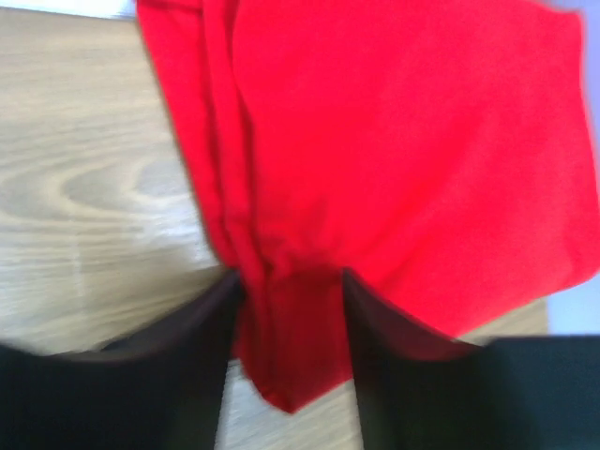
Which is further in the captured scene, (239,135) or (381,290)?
(381,290)

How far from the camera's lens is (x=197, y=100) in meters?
0.142

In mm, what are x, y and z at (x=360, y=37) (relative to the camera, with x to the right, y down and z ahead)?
(27, -90, 173)

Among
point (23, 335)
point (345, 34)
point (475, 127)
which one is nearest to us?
point (23, 335)

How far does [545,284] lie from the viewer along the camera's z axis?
22.8 cm

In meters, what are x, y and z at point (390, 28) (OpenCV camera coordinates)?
(0.044, -0.099, 0.181)

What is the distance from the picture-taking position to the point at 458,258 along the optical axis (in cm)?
19.3

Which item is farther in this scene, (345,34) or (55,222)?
(345,34)

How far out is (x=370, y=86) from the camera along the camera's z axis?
17.6 centimetres

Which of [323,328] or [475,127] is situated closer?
[323,328]

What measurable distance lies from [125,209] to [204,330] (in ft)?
0.209

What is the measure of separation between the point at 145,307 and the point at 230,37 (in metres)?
0.110

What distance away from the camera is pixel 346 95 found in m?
0.171

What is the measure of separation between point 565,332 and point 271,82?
28.5 centimetres

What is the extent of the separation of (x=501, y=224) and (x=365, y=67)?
0.117 metres

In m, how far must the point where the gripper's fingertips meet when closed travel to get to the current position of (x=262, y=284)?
0.011

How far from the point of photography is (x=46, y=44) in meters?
0.123

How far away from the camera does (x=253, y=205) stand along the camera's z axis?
15.1cm

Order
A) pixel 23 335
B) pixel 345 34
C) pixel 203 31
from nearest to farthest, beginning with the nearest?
pixel 23 335 → pixel 203 31 → pixel 345 34

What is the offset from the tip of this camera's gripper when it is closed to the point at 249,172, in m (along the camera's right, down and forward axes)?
(-0.016, -0.042, 0.002)

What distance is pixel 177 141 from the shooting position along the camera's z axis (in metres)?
0.143

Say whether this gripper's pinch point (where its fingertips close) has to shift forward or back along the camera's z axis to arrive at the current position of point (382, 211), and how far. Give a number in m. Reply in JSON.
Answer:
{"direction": "forward", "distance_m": 0.027}

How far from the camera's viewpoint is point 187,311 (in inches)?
3.88

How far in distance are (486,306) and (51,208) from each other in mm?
208

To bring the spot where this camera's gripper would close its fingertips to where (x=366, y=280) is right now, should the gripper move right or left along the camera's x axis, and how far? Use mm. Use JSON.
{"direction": "right", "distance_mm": 36}

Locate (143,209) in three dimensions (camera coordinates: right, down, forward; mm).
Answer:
(-59, -7, 137)

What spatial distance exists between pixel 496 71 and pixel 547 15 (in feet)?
0.198
